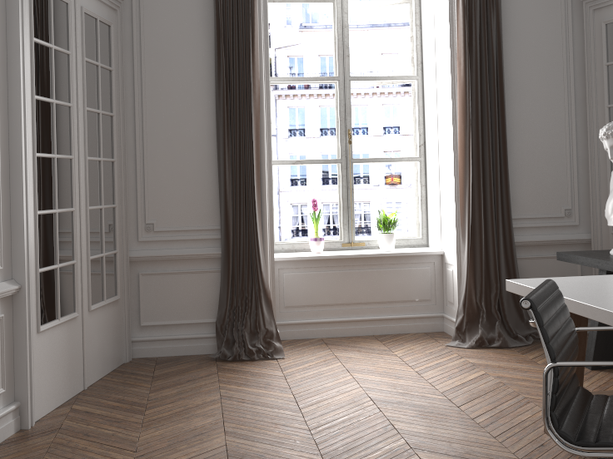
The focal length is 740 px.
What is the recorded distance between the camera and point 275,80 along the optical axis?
6.38 metres

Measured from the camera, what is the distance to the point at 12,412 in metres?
3.96

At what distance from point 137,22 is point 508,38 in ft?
9.81

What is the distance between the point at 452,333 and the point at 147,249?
8.44ft

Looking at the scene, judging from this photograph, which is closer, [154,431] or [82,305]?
[154,431]

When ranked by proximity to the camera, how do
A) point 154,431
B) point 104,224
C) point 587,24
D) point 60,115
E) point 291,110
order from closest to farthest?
1. point 154,431
2. point 60,115
3. point 104,224
4. point 587,24
5. point 291,110

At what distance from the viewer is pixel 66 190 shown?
455 cm

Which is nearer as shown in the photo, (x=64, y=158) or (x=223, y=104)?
(x=64, y=158)

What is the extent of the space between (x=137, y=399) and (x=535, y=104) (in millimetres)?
3873

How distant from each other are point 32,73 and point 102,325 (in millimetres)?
1851

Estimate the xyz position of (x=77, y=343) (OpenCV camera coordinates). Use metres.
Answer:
(-1.46, 0.73, 4.71)

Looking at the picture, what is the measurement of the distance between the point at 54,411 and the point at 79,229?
44.2 inches

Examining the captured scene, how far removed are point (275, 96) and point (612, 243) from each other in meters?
4.71

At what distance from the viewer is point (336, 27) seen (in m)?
6.43

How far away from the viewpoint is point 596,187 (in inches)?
236

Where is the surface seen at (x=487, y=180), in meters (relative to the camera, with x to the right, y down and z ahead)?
(1.44, -0.40, 5.89)

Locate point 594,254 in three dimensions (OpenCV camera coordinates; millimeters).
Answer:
(1988, 165, 5192)

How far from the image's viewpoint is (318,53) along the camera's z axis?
30.6 ft

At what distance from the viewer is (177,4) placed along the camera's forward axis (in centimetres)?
558

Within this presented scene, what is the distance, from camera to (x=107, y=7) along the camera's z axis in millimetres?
5200

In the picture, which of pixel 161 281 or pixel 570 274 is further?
pixel 570 274

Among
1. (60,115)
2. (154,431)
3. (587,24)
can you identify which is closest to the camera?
(154,431)

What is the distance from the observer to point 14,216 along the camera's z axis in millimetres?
3980
